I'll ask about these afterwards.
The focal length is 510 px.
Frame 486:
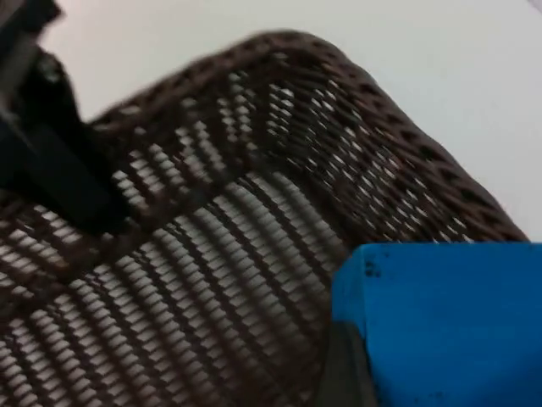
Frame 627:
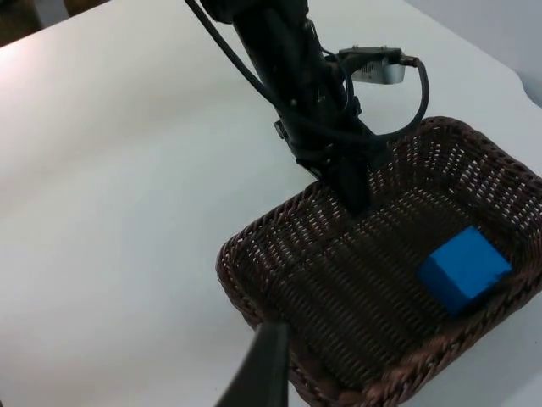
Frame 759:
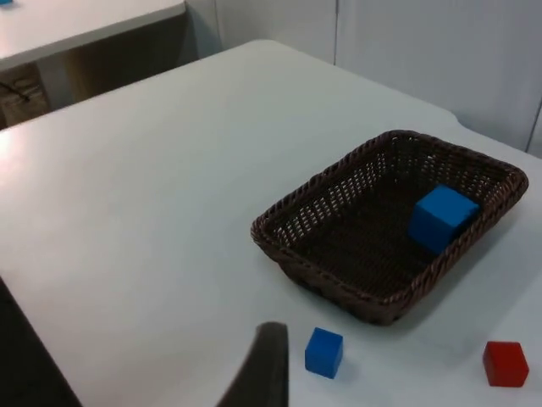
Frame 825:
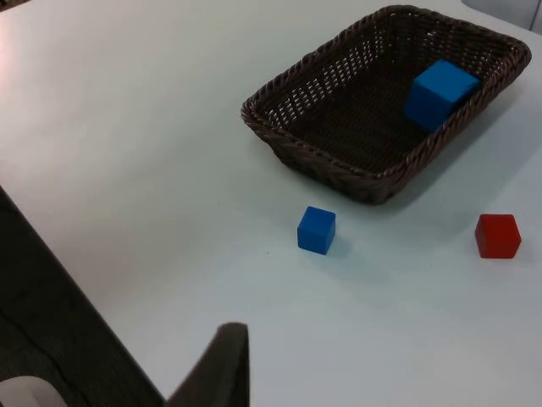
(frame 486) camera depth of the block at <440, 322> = 9.7cm.
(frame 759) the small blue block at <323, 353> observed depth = 46.2cm.
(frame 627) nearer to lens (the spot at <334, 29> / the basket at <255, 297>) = The basket at <255, 297>.
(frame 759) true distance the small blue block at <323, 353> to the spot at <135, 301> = 21.8cm.
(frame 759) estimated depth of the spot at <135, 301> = 56.0cm.
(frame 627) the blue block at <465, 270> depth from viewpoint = 44.6cm.
